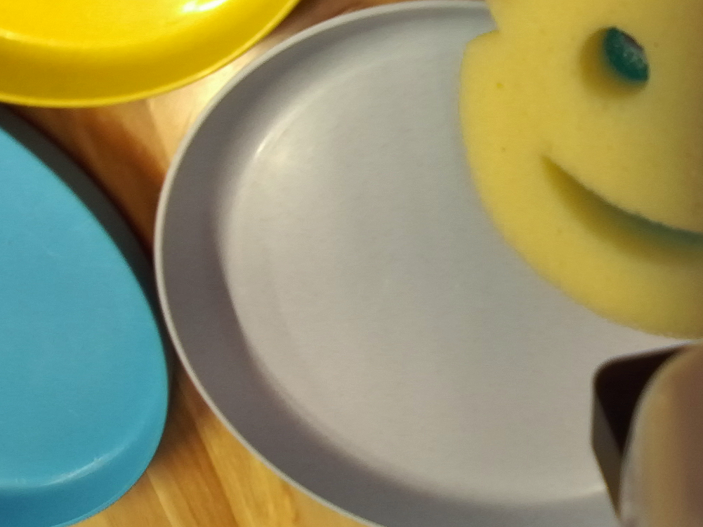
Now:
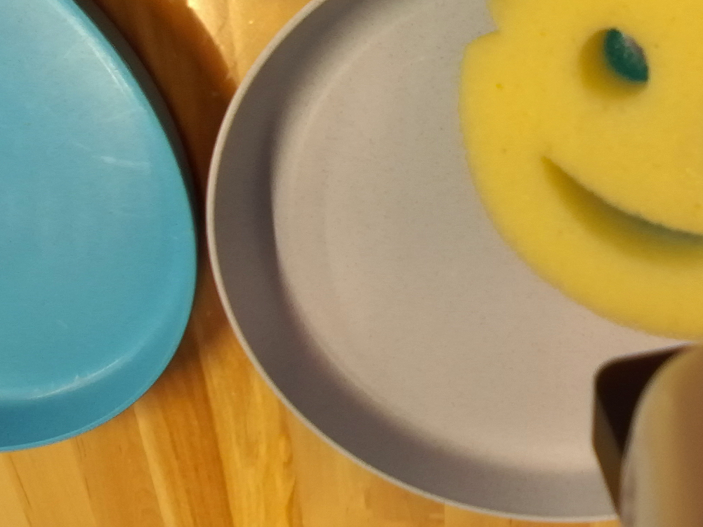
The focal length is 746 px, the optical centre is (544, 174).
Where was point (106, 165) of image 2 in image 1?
[80, 270]
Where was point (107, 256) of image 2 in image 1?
[98, 349]
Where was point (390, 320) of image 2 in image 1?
[353, 377]
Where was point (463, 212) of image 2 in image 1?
[395, 270]
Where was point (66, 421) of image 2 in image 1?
[88, 501]
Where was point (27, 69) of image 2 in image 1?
[0, 196]
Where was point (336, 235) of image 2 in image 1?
[287, 306]
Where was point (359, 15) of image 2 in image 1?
[260, 109]
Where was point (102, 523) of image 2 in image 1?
out of view
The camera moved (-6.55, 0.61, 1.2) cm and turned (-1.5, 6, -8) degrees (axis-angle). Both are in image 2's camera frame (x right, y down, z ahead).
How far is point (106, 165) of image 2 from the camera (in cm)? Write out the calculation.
Match in image 1: (80, 270)
Lens distortion: small
Without the rotation = (80, 270) rotated by (1.5, -6, 8) degrees = (-44, 181)
Parallax in x = -44 − 106 = -150 px
Pixels from centre = -44 − 544 = -588 px
Depth = (focal length × move right − pixels from centre × move ahead) / parallax = (746 × (-6.55) − (-588) × 1.2) / (-150) = (-4886.3 − (-705.6)) / (-150) = -4180.7 / (-150) = 27.9 cm
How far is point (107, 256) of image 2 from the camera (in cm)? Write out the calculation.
Match in image 1: (98, 349)
Lens distortion: small
Without the rotation = (98, 349) rotated by (1.5, -6, 8) degrees = (-34, 267)
Parallax in x = -34 − 107 = -141 px
Pixels from centre = -34 − 544 = -578 px
Depth = (focal length × move right − pixels from centre × move ahead) / parallax = (746 × (-6.55) − (-578) × 1.2) / (-141) = (-4886.3 − (-693.6)) / (-141) = -4192.7 / (-141) = 29.7 cm
